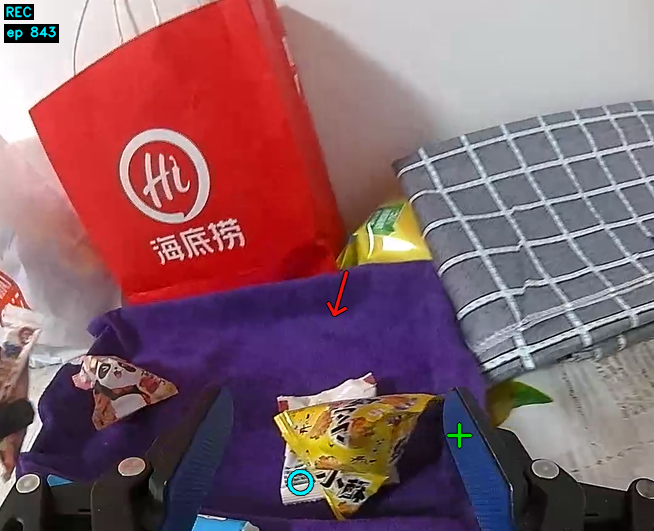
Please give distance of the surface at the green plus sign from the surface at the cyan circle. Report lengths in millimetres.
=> 135
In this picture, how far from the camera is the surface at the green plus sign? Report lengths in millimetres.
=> 92
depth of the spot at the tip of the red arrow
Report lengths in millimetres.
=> 313
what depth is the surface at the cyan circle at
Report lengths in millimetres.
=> 190
